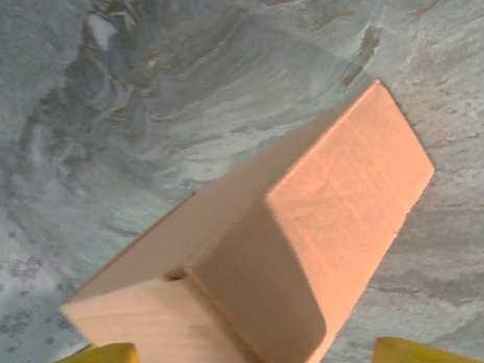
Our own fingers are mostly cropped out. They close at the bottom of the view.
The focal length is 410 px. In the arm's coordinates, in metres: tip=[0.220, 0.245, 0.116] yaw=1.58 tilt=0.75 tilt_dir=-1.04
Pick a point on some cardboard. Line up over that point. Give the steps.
Cardboard: pixel (235, 293)
Spot straight below the gripper: (308, 295)
Error right in the image ~ -0.009 m
Error up in the image ~ 0.016 m
Image right, in the arm's axes = (cos(yaw), sin(yaw)) = (cos(1.58), sin(1.58)) = (-0.009, 1.000)
Image up, in the arm's axes = (-sin(yaw), cos(yaw)) = (-1.000, -0.009)
Move = error right * image right + error up * image up = -0.009 * (-0.009, 1.000) + 0.016 * (-1.000, -0.009) = (-0.016, -0.009) m
Target = tip + move = (0.220, 0.245) + (-0.016, -0.009) = (0.204, 0.236) m
Distance to move = sqrt((-0.016)**2 + (-0.009)**2) = 0.018 m
Lined up to begin with (within 0.02 m)? 0.018 < 0.02, so yes
